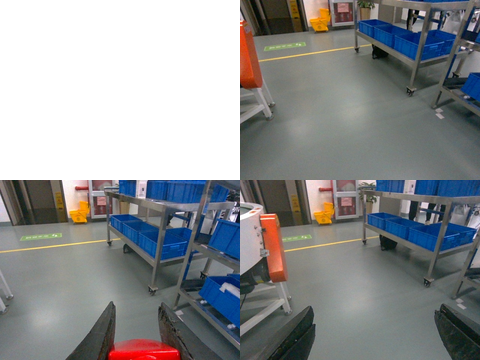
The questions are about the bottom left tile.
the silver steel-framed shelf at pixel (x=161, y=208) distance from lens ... 1.190 m
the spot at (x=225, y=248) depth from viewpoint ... 0.906 m
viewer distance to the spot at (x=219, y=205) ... 1.339 m
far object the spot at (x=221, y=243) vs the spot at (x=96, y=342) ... the spot at (x=221, y=243)
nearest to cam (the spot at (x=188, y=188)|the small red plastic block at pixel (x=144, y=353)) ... the small red plastic block at pixel (x=144, y=353)
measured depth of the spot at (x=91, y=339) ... 0.066 m
